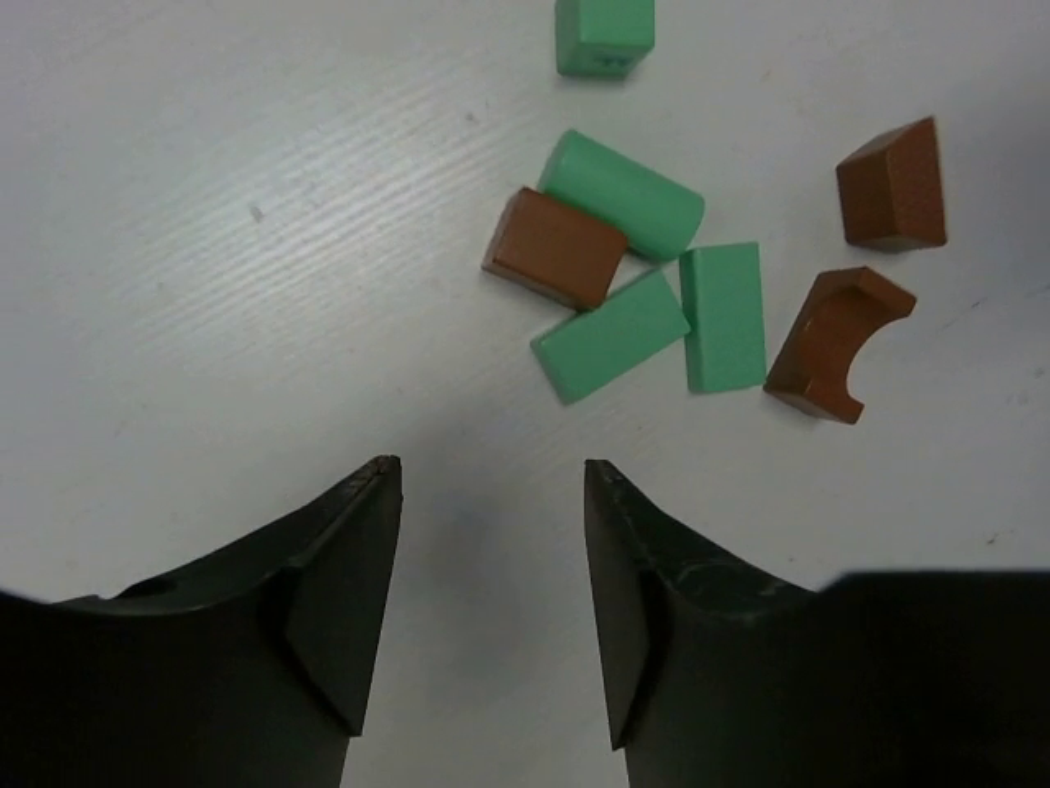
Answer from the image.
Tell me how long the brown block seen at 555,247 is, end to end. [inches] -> 1.8 inches
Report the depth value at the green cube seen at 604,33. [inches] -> 9.0 inches
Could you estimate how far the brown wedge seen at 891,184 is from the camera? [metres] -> 0.256 metres
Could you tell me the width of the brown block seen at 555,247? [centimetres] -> 3.2 centimetres
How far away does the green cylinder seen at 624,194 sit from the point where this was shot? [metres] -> 0.238 metres
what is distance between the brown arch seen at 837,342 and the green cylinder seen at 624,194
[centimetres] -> 11.8 centimetres
